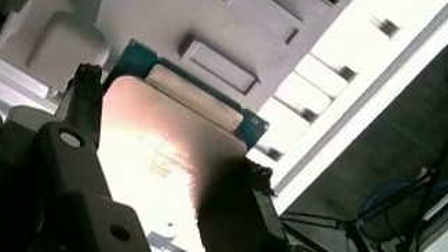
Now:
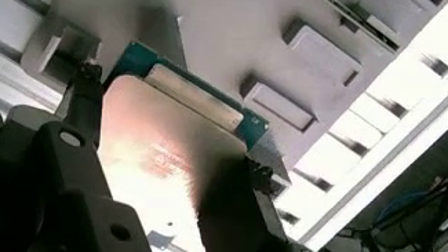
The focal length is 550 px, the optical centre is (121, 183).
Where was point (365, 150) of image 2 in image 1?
[315, 117]
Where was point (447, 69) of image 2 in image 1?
[395, 29]
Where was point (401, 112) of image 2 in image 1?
[350, 75]
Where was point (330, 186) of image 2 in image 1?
[280, 155]
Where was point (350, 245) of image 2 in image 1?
[336, 237]
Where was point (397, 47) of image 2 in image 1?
[337, 1]
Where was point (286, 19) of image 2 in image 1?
out of view
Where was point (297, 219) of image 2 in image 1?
hidden
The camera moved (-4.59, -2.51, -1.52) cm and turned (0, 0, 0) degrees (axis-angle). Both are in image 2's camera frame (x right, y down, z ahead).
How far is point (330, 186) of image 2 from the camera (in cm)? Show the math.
Match in image 1: (280, 155)
Lens distortion: small
With the camera's turn undone = (280, 155) rotated by (0, 0, 0) degrees = (280, 155)
Shift in x = 280 - 330 = -50 px
Pixels from centre = 280 - 121 = 159 px
Depth = (focal length * move right - pixels from centre * move ahead) / shift = (550 * (-4.59) - 159 * (-1.52)) / (-50) = (-2524.5 - (-241.68)) / (-50) = -2282.82 / (-50) = 45.7 cm
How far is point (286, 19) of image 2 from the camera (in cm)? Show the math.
Match in image 1: out of view, so can't triangulate
Depth by eye ≈ 36.6 cm
